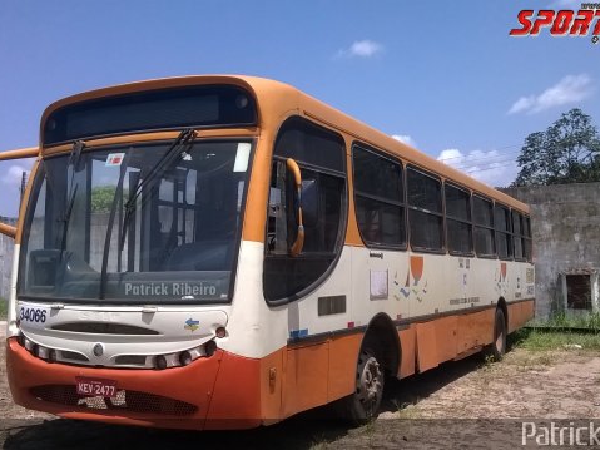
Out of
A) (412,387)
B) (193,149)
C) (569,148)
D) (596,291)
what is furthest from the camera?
(569,148)

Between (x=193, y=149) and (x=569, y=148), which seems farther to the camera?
(x=569, y=148)

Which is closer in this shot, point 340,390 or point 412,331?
point 340,390

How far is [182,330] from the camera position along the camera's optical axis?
4.59 metres

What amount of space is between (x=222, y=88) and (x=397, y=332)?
3279mm

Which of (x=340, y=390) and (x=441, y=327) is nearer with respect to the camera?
(x=340, y=390)

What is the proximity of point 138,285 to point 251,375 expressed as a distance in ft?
3.37

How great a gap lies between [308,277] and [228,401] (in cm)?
130

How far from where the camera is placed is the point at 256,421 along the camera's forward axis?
15.1ft

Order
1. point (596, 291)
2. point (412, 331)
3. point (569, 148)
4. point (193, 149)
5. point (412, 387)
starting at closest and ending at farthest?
1. point (193, 149)
2. point (412, 331)
3. point (412, 387)
4. point (596, 291)
5. point (569, 148)

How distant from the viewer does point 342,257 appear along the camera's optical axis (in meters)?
5.98

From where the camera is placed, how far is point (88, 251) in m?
5.22

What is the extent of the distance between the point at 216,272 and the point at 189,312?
326 mm

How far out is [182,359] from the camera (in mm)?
4593

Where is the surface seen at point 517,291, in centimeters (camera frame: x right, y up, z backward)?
(434, -132, -1347)

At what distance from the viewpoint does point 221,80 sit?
511 cm

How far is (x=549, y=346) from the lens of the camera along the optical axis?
13.5 metres

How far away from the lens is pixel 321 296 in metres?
5.60

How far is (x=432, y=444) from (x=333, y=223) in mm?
2153

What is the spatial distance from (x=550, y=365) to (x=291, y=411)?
7.41 meters

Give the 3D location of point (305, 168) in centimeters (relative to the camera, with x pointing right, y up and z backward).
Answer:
(4, 46, -558)

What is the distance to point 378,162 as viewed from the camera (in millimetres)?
7048

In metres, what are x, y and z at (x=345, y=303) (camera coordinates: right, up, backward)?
(0.40, -0.70, -6.01)
